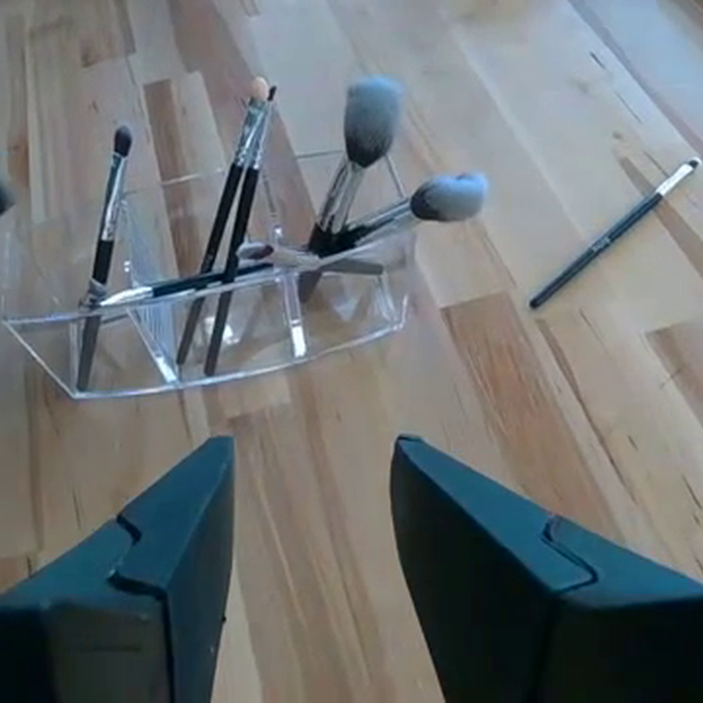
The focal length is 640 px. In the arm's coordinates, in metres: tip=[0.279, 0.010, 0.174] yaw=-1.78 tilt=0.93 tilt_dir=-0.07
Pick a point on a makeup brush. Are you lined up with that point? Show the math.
Makeup brush: pixel (114, 196)
Where the gripper would land, going straight down: (367, 630)
Offset right in the image: about -0.098 m
Offset up in the image: about 0.173 m
Image right, in the arm's axes = (cos(yaw), sin(yaw)) = (cos(-1.78), sin(-1.78)) = (-0.208, -0.978)
Image up, in the arm's axes = (-sin(yaw), cos(yaw)) = (0.978, -0.208)
Move = offset right * image right + offset up * image up = -0.098 * (-0.208, -0.978) + 0.173 * (0.978, -0.208) = (0.190, 0.060) m
Target = tip + move = (0.279, 0.010) + (0.190, 0.060) = (0.469, 0.070) m
Length of the move = sqrt(0.190^2 + 0.060^2) = 0.199 m
Lined up (within 0.02 m)? 0.199 >= 0.02, so no
